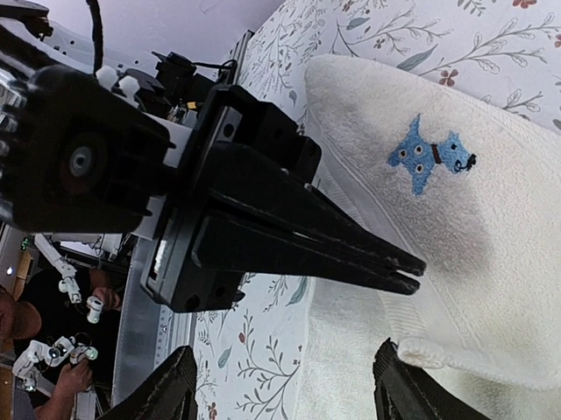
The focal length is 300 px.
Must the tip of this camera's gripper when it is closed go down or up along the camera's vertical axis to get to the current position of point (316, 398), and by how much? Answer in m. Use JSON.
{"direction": "down", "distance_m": 0.058}

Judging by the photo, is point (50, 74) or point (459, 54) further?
point (459, 54)

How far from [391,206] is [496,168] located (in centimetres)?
5.8

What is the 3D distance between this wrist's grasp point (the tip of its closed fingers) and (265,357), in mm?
121

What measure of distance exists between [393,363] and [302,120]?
0.23 m

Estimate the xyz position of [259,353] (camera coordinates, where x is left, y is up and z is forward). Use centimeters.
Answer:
(1.7, -10.9, 20.6)

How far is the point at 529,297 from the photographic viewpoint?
7.3cm

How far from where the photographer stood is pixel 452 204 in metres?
0.11

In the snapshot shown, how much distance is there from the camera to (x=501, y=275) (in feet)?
0.28

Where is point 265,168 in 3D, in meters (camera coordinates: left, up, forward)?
(0.006, 0.014, 0.103)

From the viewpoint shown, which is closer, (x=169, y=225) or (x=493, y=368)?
(x=493, y=368)

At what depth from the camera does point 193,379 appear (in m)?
0.09

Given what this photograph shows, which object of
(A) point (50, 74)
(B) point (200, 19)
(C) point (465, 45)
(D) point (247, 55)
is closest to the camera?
(A) point (50, 74)

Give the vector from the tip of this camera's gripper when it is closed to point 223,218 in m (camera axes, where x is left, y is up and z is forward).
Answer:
(0.022, 0.049, 0.010)

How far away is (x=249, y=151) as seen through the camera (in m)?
0.10

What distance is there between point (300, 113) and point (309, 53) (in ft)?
0.29

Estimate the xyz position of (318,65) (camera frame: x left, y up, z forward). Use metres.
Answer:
(-0.027, 0.104, 0.200)

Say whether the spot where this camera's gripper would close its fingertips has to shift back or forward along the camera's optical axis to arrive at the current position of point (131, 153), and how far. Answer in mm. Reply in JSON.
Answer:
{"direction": "back", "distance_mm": 21}

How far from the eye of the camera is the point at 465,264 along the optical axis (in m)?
0.10

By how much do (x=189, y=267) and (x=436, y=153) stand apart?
0.388 ft

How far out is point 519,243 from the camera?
0.08 m

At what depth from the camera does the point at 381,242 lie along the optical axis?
0.09 metres

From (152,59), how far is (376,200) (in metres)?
0.42

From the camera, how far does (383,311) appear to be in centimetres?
13.8

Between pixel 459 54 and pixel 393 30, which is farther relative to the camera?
pixel 393 30

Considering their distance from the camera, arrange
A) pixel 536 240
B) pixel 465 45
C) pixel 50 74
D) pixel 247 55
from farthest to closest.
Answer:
pixel 247 55 > pixel 465 45 > pixel 536 240 > pixel 50 74

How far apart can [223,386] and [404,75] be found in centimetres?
27.3
